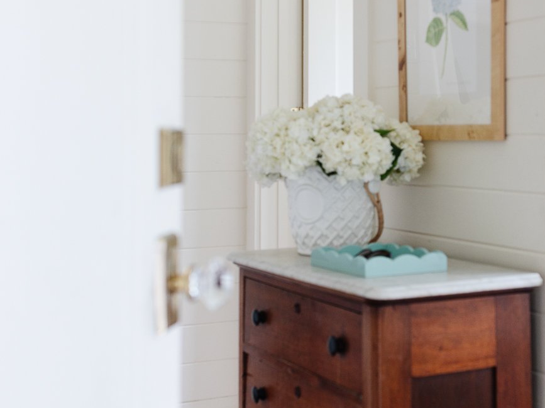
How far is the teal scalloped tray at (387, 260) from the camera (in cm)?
242.4
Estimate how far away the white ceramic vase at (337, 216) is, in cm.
274.6
